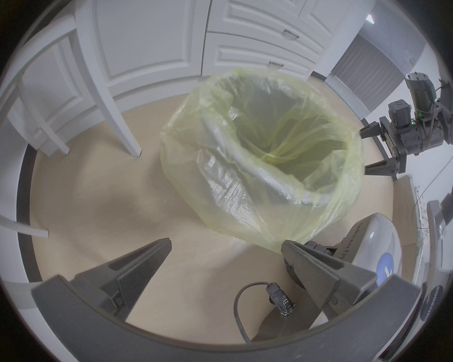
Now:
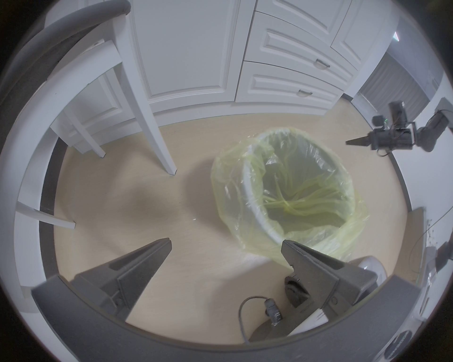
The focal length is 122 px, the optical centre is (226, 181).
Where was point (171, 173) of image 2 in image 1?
[135, 155]
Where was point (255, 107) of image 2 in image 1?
hidden
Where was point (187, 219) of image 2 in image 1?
[158, 203]
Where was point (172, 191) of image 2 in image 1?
[138, 174]
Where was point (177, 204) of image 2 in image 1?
[145, 188]
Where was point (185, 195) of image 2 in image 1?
[153, 176]
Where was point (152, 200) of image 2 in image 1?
[117, 188]
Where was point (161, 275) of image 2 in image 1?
hidden
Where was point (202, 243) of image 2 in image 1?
[178, 228]
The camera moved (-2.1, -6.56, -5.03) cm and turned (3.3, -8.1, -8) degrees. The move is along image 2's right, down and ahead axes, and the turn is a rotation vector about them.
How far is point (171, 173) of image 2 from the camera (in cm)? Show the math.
In image 1: (135, 155)
Lens distortion: too large to triangulate
Estimated depth ≈ 39.2 cm
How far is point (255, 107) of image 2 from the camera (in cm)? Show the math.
In image 1: hidden, so can't triangulate
Estimated depth ≈ 55.1 cm
